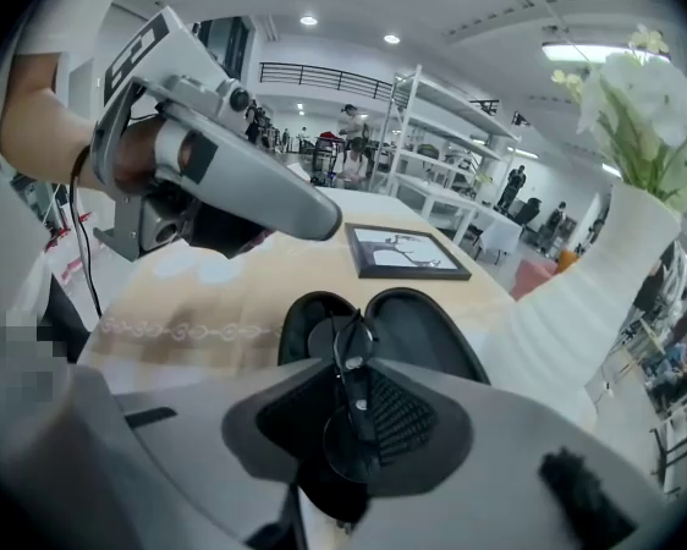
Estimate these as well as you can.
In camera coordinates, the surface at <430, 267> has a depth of 27.8 centimeters.
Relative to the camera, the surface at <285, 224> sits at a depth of 8.5 centimeters.
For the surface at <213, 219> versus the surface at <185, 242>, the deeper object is the surface at <185, 242>.
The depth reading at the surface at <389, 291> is 18.4 centimeters.
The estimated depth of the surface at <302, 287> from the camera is 22.0 centimeters.
